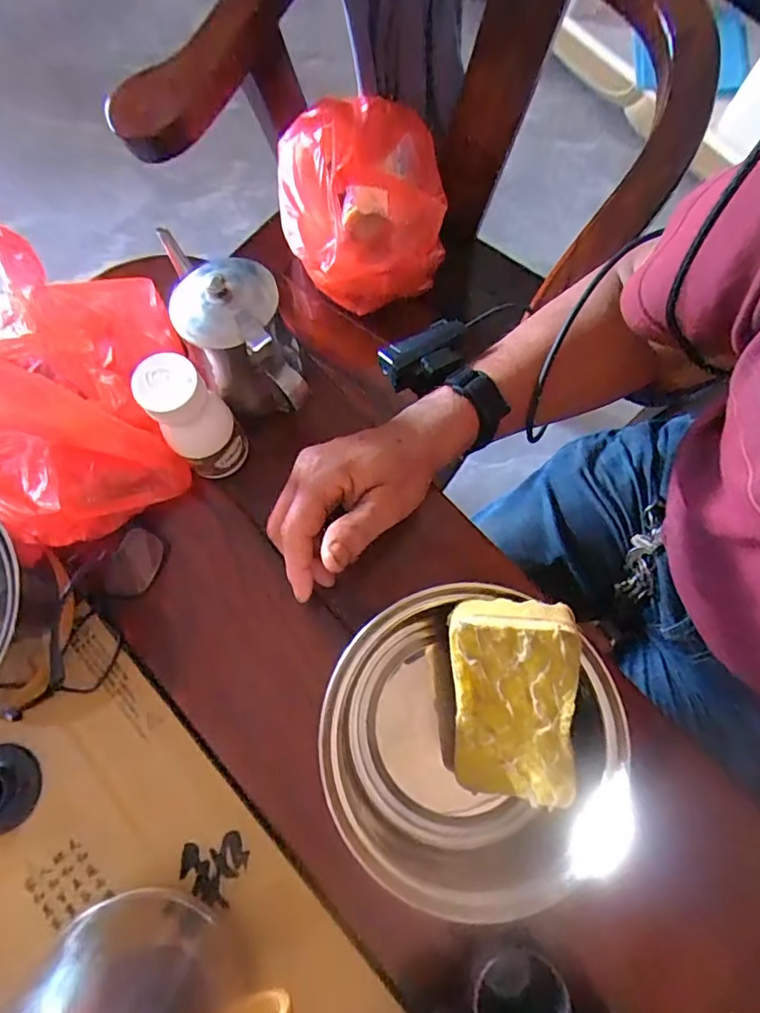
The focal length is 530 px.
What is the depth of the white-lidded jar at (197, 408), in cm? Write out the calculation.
Opposite edges: (142, 360), (235, 473)
Real size ≈ 10.3 cm
Size in the image = √((235 − 142)² + (473 − 360)²) = 146 px
Distance = focal length × real size ÷ size in the image = 530 × 10.3 ÷ 146 = 37.4 cm
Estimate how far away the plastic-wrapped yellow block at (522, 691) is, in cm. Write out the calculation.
Opposite edges: (533, 599), (533, 806)
Real size ≈ 11.8 cm
Size in the image = 806 − 599 = 207 px
Distance = focal length × real size ÷ size in the image = 530 × 11.8 ÷ 207 = 30.2 cm
